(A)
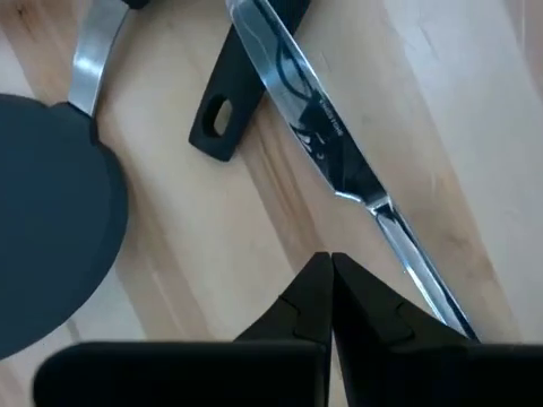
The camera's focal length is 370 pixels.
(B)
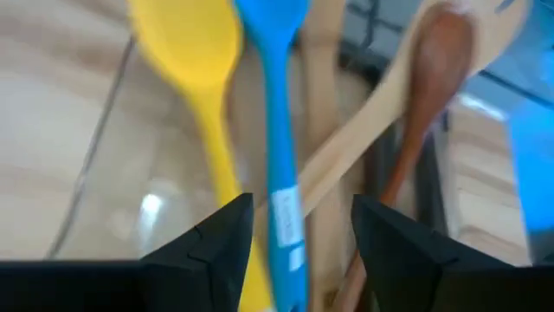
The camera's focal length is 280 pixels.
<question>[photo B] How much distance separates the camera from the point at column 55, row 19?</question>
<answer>roughly 0.199 m</answer>
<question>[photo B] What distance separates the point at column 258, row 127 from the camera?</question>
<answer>roughly 0.220 m</answer>
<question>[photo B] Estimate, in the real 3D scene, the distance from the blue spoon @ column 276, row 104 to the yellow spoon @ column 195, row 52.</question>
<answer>roughly 0.042 m</answer>
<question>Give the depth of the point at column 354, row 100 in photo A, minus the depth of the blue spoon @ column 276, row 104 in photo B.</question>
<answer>0.031 m</answer>
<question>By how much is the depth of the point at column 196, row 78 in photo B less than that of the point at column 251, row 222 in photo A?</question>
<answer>0.062 m</answer>
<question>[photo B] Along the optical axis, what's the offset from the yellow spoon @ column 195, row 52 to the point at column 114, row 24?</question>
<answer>roughly 0.091 m</answer>
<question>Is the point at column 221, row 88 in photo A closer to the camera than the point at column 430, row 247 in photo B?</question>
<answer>nope</answer>
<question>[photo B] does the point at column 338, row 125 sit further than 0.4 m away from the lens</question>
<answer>nope</answer>
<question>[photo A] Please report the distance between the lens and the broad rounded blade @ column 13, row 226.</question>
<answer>roughly 0.165 m</answer>
